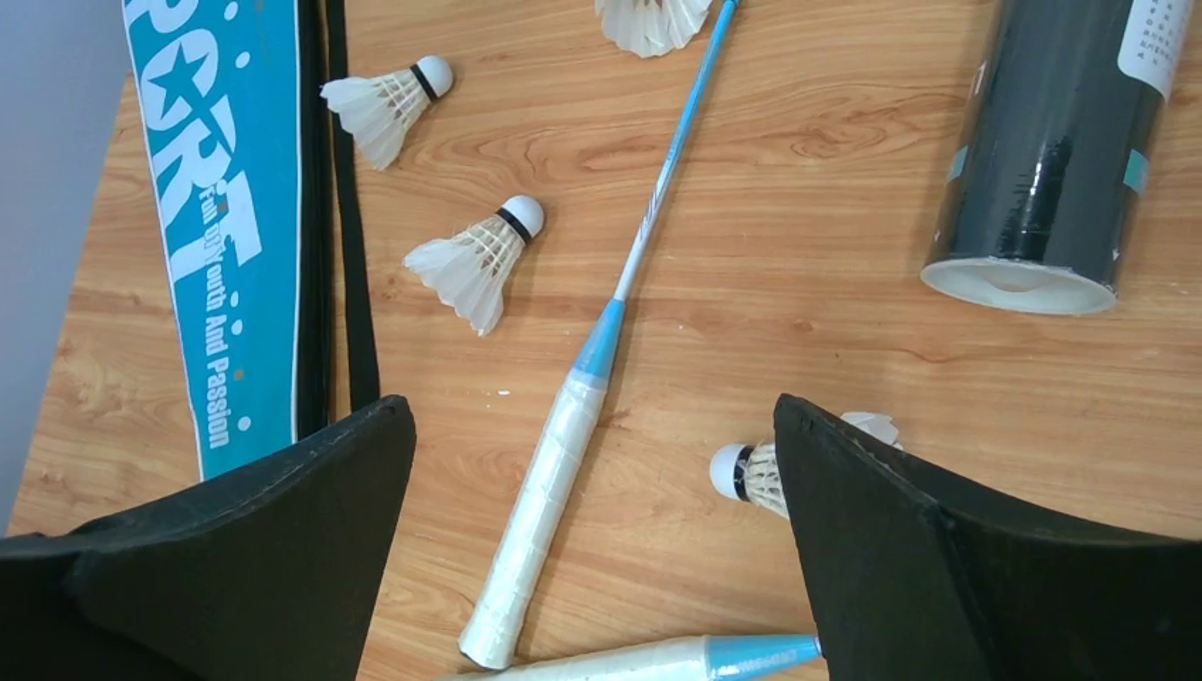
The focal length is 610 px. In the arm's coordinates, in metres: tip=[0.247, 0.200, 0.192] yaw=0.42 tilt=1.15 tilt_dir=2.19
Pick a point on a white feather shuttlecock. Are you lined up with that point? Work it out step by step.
White feather shuttlecock: pixel (652, 27)
Spot straight below the gripper: (724, 445)
Gap right in the picture ≈ -0.030 m
Gap up in the picture ≈ 0.245 m
Picture right, in the arm's axes = (cos(yaw), sin(yaw)) = (cos(0.42), sin(0.42)) = (0.913, 0.408)
Picture up, in the arm's axes = (-sin(yaw), cos(yaw)) = (-0.408, 0.913)
Move = gap right · picture right + gap up · picture up = -0.030 · (0.913, 0.408) + 0.245 · (-0.408, 0.913) = (-0.127, 0.211) m
Target = tip + move = (0.247, 0.200) + (-0.127, 0.211) = (0.120, 0.411) m
Distance to move = √((-0.127)² + 0.211²) = 0.246 m
Lined up (within 0.02 m)? 0.246 ≥ 0.02, so no
